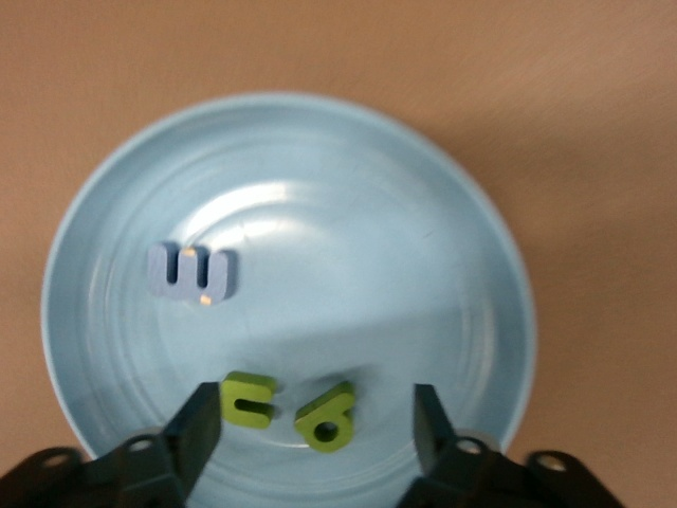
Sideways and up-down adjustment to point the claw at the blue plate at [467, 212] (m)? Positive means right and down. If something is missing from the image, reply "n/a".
[0.058, -0.080]
